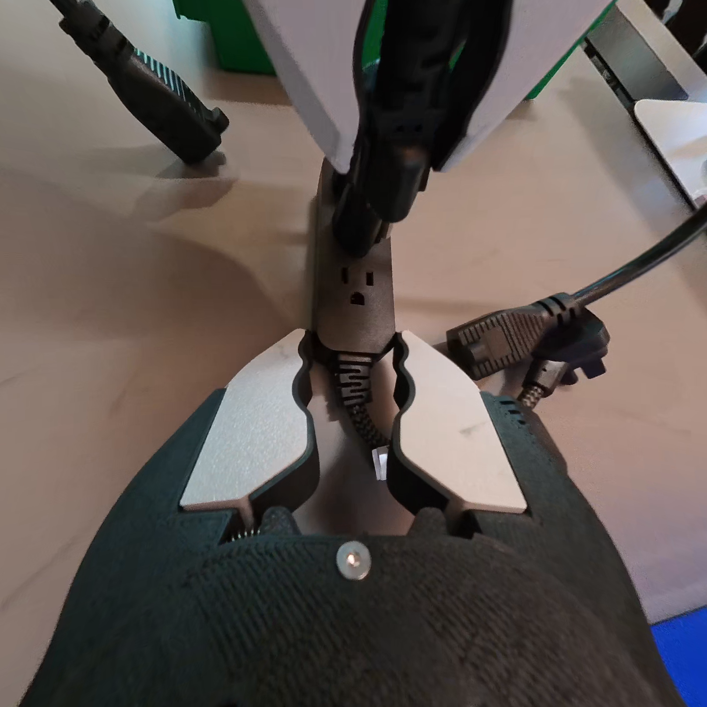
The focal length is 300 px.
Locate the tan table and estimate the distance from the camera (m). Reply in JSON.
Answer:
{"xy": [115, 306], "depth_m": 0.143}

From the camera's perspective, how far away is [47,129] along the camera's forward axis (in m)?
0.165

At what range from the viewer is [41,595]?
10.7cm

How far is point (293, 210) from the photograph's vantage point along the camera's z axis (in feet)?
0.594

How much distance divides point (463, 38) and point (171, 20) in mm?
264

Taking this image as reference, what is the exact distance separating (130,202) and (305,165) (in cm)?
10.4

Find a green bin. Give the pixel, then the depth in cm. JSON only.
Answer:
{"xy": [237, 42], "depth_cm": 19.0}

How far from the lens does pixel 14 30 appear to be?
0.181 metres

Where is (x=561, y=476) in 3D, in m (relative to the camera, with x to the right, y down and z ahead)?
(0.047, 0.028, 0.068)

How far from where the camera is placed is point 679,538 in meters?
0.162

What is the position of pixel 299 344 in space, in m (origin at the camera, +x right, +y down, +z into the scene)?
(-0.021, -0.004, 0.115)

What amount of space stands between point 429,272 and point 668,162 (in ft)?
0.929

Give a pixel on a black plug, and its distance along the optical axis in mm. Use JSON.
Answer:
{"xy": [390, 168], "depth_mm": 83}

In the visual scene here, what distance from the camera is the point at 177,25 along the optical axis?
0.210 metres

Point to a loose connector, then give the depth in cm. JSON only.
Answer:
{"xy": [493, 348], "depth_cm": 14.2}

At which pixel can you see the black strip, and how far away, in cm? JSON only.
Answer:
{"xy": [354, 302], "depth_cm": 14.2}

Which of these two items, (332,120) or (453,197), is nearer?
(332,120)

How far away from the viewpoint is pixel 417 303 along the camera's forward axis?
17.8cm

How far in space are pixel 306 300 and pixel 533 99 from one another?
0.295 meters

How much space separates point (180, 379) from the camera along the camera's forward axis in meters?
0.139

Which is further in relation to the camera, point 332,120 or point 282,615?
point 332,120

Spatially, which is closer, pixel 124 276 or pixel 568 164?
pixel 124 276
